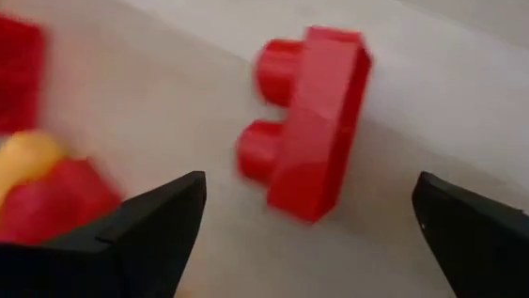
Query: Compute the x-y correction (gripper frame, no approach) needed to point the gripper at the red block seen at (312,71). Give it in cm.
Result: left 0.1 and up 3.8
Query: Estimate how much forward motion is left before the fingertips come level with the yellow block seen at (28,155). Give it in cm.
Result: 4.0
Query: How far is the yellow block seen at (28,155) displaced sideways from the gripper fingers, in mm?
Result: left 137
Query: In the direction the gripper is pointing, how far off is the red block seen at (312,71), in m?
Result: 0.006
